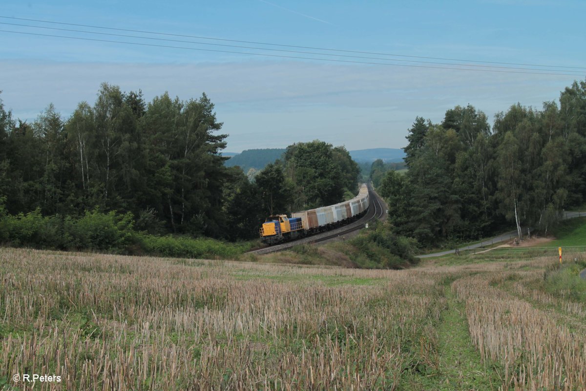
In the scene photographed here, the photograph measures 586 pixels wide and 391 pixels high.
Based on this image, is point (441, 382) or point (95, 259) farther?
point (95, 259)

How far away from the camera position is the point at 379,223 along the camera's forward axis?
235 ft

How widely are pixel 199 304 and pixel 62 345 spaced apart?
200 inches

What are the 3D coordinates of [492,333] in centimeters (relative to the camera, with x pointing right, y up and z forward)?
(378, -261, 890)

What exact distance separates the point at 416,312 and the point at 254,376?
6413 millimetres

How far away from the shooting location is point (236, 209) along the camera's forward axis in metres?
67.8

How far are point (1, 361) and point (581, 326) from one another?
43.2 ft

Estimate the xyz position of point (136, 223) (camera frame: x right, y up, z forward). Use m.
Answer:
(-14.86, -2.67, 44.75)

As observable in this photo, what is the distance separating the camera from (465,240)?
7881 cm

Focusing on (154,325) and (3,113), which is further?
(3,113)

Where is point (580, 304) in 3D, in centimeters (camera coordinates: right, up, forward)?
(1027, -389, 1681)

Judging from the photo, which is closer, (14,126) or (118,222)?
(118,222)

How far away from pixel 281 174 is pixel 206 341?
61.8 m

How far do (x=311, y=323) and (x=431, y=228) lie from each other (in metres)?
69.7

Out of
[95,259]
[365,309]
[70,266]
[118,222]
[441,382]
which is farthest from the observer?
[118,222]

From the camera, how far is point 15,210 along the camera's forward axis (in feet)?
125

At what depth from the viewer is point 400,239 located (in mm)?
58406

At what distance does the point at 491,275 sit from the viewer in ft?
88.2

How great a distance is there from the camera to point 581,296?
19.1 meters

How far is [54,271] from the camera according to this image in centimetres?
1430

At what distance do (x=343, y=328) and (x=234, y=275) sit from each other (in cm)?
1193

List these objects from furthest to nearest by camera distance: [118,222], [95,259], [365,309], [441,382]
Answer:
[118,222] → [95,259] → [365,309] → [441,382]

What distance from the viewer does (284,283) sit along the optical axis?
17.2 meters
